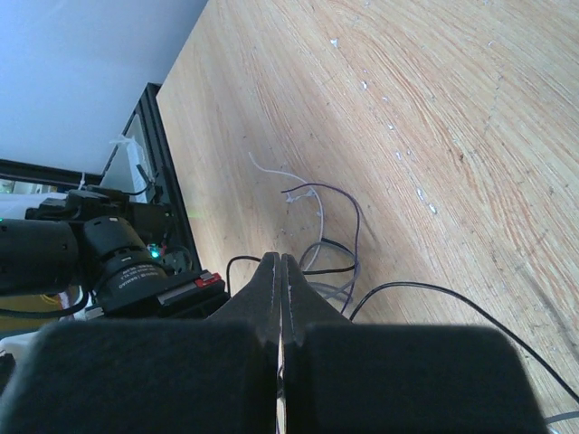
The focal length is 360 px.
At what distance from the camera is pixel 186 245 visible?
0.52 m

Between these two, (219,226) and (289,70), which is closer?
(289,70)

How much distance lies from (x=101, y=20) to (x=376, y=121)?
1.749ft

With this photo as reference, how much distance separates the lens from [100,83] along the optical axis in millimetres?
669

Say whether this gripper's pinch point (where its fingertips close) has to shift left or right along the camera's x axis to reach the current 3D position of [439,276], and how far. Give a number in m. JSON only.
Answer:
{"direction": "right", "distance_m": 0.113}

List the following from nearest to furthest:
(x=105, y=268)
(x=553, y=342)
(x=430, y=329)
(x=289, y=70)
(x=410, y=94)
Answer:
(x=430, y=329)
(x=553, y=342)
(x=105, y=268)
(x=410, y=94)
(x=289, y=70)

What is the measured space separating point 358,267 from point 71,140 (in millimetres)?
719

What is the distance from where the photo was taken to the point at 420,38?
286 mm

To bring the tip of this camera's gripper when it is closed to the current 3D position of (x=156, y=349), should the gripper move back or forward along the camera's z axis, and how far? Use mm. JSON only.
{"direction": "back", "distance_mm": 117}

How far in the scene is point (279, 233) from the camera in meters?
0.38

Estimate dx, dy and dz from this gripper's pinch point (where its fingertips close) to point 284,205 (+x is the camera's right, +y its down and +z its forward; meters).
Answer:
(-0.002, -0.033, 0.233)

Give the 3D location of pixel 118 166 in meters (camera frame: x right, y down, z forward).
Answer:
(-0.378, -0.115, 0.770)

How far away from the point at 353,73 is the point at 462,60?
0.10m

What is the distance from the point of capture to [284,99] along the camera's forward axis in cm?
39.9

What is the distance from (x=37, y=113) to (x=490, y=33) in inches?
30.08

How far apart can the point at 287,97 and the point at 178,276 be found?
0.780 ft

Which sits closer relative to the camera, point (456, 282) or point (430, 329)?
point (430, 329)

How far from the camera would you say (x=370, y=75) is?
0.32 meters

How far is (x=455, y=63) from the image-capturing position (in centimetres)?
26.3

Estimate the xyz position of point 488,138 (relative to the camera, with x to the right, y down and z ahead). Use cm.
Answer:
(13.5, -5.5, 24.2)

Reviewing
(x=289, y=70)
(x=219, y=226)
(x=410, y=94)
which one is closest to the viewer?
(x=410, y=94)

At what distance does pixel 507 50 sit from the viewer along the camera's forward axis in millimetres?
239

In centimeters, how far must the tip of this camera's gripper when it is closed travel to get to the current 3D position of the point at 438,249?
15.8

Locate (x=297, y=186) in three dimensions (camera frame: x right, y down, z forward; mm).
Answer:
(6, -34, 370)

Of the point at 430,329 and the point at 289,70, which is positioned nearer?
the point at 430,329

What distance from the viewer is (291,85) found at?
1.288 ft
